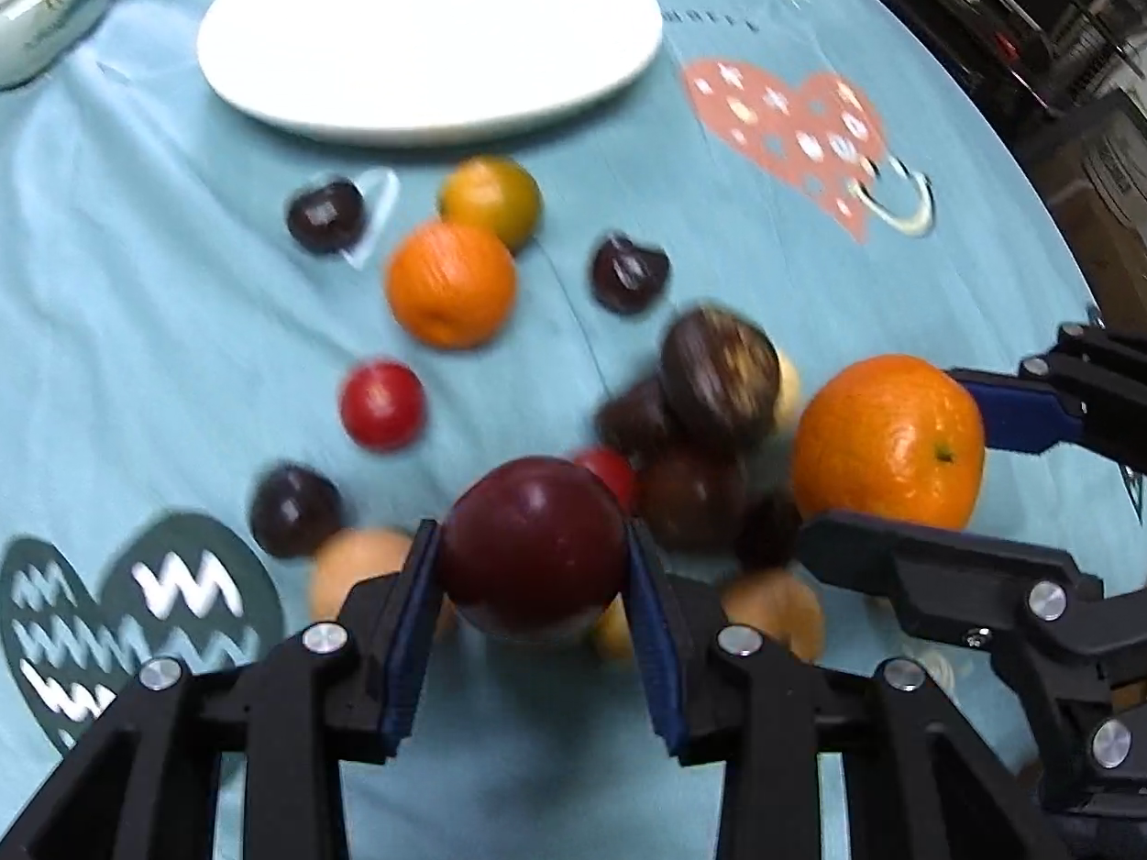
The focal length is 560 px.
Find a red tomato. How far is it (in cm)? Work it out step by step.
Position in the image: (380, 405)
Edges: (366, 364), (400, 450)
Apparent span = sqrt((400 - 366)^2 + (450 - 364)^2) = 92 px
True span ≈ 3.0 cm
Depth = focal length * true span / apparent span = 560 * 3.0 / 92 = 18.3 cm
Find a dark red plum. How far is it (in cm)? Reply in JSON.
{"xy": [532, 548], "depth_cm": 9.7}
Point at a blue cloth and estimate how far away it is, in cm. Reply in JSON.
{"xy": [99, 322], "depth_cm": 19.0}
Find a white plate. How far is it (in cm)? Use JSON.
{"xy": [428, 21], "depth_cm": 27.2}
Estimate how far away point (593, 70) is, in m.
0.261
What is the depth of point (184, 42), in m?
0.258
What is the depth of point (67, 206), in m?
0.207
